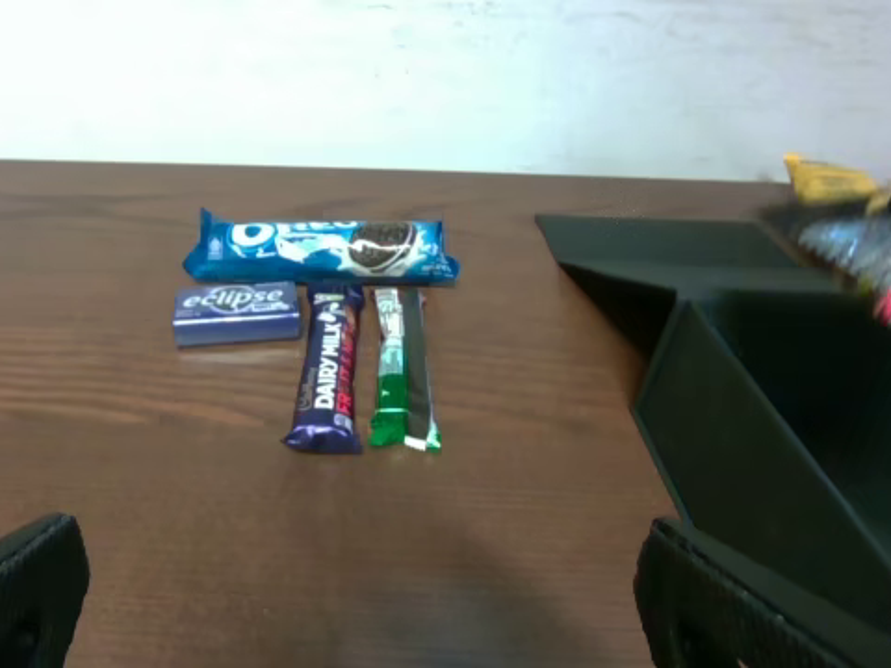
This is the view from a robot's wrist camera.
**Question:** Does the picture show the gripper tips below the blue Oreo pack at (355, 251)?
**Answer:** Yep.

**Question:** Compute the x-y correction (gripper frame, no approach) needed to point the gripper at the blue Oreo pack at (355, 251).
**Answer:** You'd move 0.1in left and 2.2in down.

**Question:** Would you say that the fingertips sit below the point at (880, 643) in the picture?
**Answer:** Nope.

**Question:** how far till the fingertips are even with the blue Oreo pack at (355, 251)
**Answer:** Close to 12.7in.

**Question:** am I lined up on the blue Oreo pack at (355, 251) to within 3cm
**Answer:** Nope

